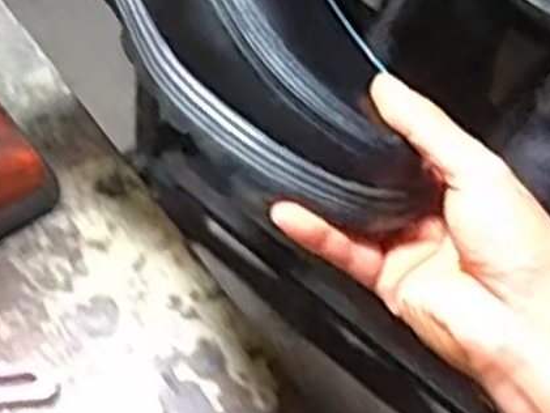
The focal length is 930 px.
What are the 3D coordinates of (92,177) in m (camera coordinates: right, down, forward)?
(-0.122, -0.020, 0.610)

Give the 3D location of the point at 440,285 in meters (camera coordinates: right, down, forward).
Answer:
(0.062, 0.029, 0.365)

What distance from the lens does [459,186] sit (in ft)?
1.16

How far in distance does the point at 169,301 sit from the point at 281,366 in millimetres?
374

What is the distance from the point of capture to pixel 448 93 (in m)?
0.73

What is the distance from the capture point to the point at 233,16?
0.36 meters

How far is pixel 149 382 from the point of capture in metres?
0.55

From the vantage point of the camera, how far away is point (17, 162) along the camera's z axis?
0.55 m

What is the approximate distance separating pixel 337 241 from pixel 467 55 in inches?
14.87

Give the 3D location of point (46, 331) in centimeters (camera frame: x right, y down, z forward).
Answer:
(-13.5, 7.2, 55.1)

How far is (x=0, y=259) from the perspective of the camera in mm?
575

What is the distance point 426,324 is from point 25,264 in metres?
0.30

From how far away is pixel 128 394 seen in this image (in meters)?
0.54

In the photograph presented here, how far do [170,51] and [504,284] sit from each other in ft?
0.53

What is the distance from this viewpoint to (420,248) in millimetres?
381

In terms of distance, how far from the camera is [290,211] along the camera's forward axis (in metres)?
0.36
